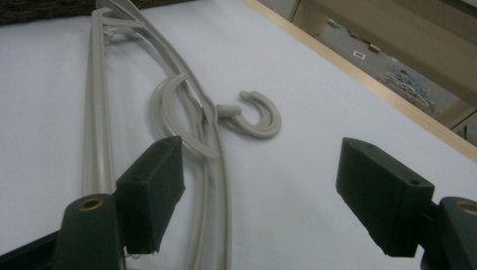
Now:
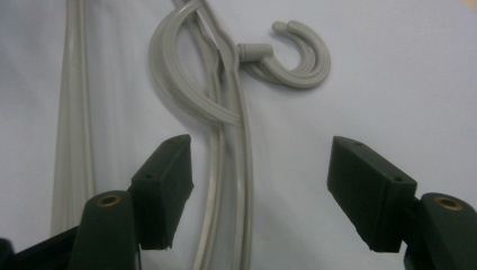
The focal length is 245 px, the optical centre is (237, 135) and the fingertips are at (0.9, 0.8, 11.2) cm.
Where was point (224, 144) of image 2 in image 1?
[208, 175]
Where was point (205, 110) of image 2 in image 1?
[192, 147]
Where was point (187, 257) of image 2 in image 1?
[179, 265]
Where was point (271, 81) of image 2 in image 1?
[240, 132]
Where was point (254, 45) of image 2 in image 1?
[228, 106]
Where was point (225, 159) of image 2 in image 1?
[208, 188]
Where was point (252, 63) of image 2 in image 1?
[226, 119]
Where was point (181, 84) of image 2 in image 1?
[175, 130]
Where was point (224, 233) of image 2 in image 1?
[209, 244]
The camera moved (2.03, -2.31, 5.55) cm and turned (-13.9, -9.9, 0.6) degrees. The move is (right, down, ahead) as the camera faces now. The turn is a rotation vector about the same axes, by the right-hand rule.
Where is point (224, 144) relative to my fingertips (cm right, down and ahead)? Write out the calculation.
Match in image 1: (208, 175)
Lens distortion: small
Corrected for the turn = (208, 175) rotated by (13.9, 9.9, -0.6) degrees = (251, 115)
Parallax in y = 115 − 144 = -29 px
Pixels from centre = 115 − 135 = -20 px
Depth = (focal length × move down − pixels from centre × move ahead) ÷ parallax = (245 × (-2.31) − (-20) × 5.55) ÷ (-29) = (-565.95 − (-111)) ÷ (-29) = -454.95 ÷ (-29) = 15.7 cm
Right of the camera = (x − centre x) × depth ÷ focal length = (224 − 237) × 15.7 ÷ 245 = -0.8 cm
Down from the camera = (y − centre y) × depth ÷ focal length = (144 − 135) × 15.7 ÷ 245 = 0.6 cm
From the fingertips = (right, down, depth) − fingertips = (-0.8, 0.6, 15.7) − (0.9, 0.8, 11.2) = (-1.7, -0.2, 4.5) cm
Between the fingers? no
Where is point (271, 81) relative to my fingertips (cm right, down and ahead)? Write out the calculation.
Match in image 1: (240, 132)
Lens distortion: small
Corrected for the turn = (240, 132) rotated by (13.9, 9.9, -0.6) degrees = (284, 70)
Parallax in x = 284 − 271 = 13 px
Pixels from centre = 284 − 237 = 47 px
Depth = (focal length × move right − pixels from centre × move ahead) ÷ parallax = (245 × 2.03 − 47 × 5.55) ÷ 13 = (497.35 − 260.85) ÷ 13 = 236.5 ÷ 13 = 18.2 cm
Right of the camera = (x − centre x) × depth ÷ focal length = (271 − 237) × 18.2 ÷ 245 = 2.5 cm
Down from the camera = (y − centre y) × depth ÷ focal length = (81 − 135) × 18.2 ÷ 245 = -4.0 cm
From the fingertips = (right, down, depth) − fingertips = (2.5, -4.0, 18.2) − (0.9, 0.8, 11.2) = (1.6, -4.8, 7.0) cm
Between the fingers? no
